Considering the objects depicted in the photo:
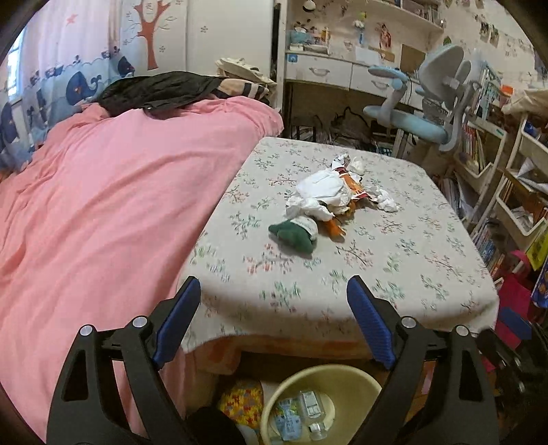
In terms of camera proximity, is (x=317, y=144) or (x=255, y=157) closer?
(x=255, y=157)

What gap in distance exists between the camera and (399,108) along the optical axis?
111.1 centimetres

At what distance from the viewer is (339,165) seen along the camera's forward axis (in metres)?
0.38

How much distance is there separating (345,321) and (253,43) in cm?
141.2

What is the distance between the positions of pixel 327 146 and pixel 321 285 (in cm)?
46.3

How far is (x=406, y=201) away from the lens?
14.89 inches

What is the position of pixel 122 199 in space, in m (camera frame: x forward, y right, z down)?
(0.242, -0.212, -0.033)

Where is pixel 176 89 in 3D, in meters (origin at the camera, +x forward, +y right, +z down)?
(0.684, -0.401, -0.554)

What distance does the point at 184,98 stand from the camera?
0.63 m

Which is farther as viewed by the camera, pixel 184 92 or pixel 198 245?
pixel 184 92

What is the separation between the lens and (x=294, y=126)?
1520 millimetres

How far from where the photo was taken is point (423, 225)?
1.047 feet

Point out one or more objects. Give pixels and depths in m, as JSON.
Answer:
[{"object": "floral-cloth table", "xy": [393, 274], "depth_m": 0.236}, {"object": "pink duvet", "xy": [102, 205], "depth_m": 0.225}, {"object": "white plastic bag", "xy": [322, 191], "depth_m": 0.289}, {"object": "orange snack wrapper", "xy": [356, 188], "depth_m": 0.349}, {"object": "yellow basin", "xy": [342, 383], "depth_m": 0.323}]

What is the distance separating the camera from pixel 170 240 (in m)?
0.23

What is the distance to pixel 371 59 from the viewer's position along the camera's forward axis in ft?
3.92

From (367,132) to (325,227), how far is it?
5.404ft

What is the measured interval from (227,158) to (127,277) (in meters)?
0.32

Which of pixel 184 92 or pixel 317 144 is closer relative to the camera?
pixel 317 144
